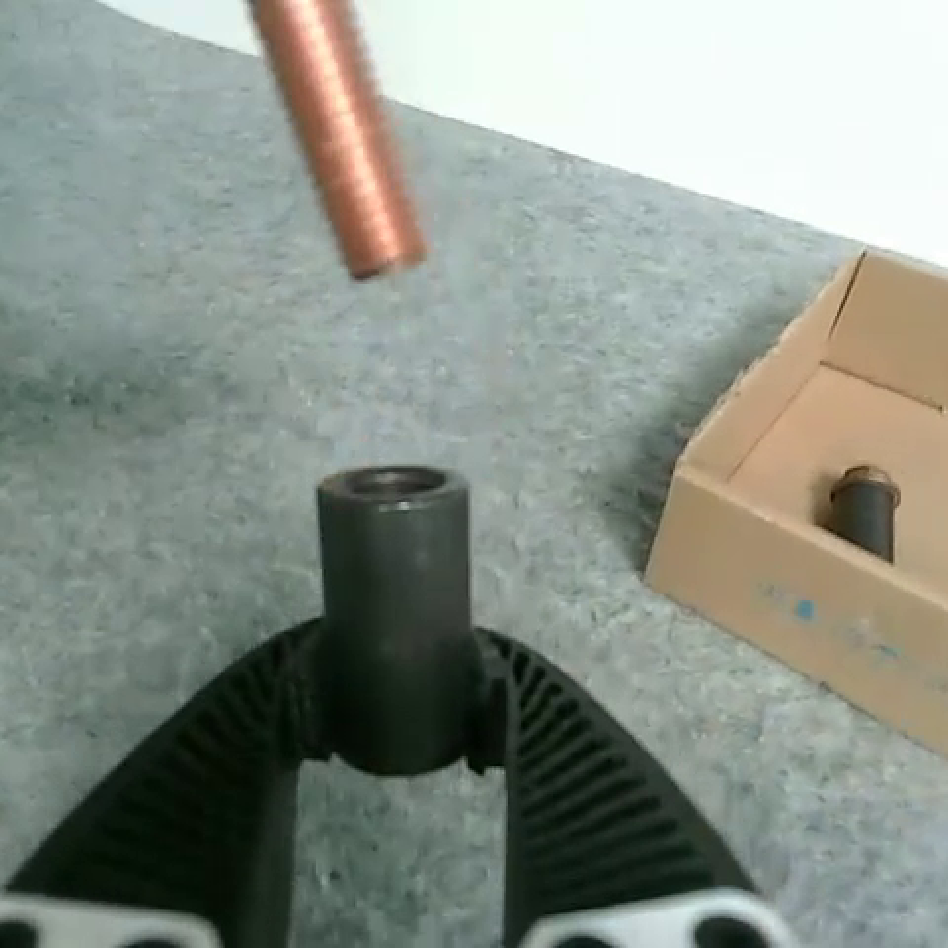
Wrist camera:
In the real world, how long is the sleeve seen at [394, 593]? 1.6 inches.
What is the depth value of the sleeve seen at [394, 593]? 4.3 inches.
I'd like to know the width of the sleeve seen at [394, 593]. 0.7 inches.
